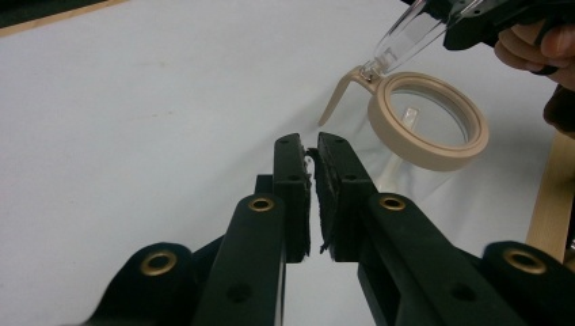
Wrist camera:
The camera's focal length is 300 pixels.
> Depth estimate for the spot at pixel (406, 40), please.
18.3 cm.
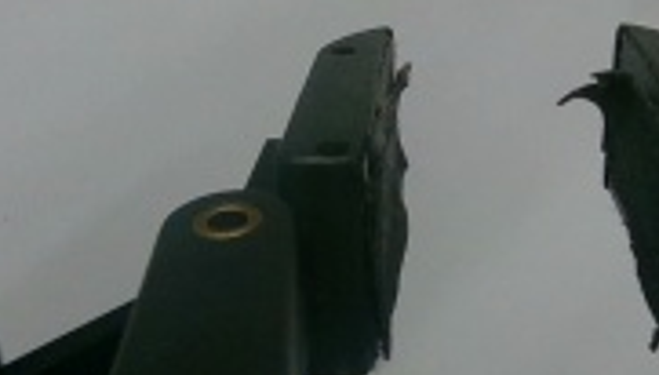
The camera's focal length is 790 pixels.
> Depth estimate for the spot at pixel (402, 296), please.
20.1 cm.
